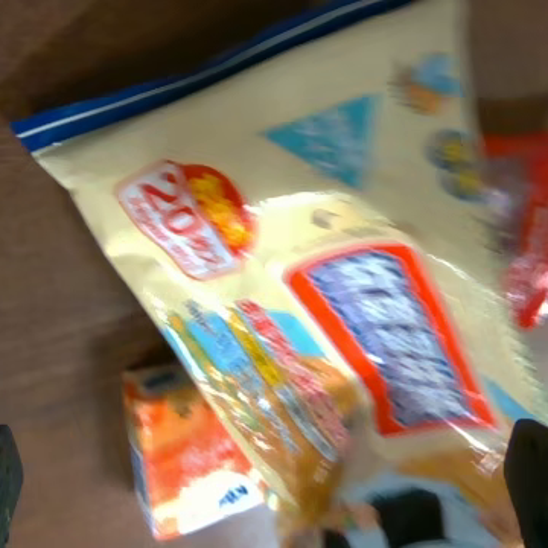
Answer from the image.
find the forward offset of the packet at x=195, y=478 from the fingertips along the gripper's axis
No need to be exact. 8 cm
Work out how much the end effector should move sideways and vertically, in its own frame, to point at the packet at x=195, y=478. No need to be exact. left: 3 cm, down: 9 cm
